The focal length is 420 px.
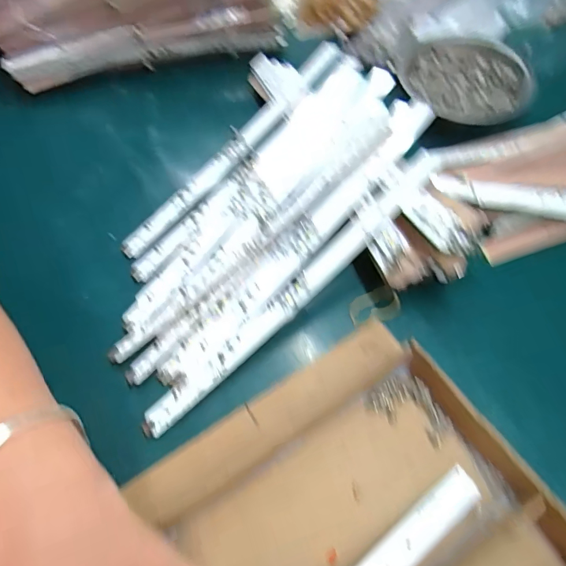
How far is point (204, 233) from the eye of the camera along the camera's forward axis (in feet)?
1.171

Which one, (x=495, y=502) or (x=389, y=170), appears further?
(x=389, y=170)

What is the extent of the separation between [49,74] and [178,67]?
0.134 metres

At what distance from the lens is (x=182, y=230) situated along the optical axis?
0.365 meters

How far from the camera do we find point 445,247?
286mm

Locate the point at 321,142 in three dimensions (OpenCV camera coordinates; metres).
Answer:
(0.033, -0.120, 0.361)

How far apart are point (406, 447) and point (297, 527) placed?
87 mm

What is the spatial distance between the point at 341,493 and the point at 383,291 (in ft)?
0.495

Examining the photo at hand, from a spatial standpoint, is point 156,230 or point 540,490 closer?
point 540,490

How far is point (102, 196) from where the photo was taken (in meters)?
0.400

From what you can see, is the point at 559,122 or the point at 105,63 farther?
the point at 105,63

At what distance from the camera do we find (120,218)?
0.385 meters

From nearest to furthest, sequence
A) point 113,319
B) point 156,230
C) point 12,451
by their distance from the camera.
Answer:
point 12,451 → point 113,319 → point 156,230

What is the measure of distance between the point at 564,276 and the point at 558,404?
10.6 centimetres

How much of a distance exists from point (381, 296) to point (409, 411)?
3.56 inches

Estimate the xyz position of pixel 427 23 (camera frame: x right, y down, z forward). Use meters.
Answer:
(0.153, -0.275, 0.449)

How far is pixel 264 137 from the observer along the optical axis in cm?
39.7

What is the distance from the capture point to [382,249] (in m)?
0.308

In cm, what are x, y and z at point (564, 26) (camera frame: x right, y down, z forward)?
(33.5, -30.5, 50.5)

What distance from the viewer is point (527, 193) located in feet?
1.147

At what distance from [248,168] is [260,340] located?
0.539 feet

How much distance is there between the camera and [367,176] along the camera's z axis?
0.330m

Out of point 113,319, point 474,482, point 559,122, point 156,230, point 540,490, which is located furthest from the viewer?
point 559,122
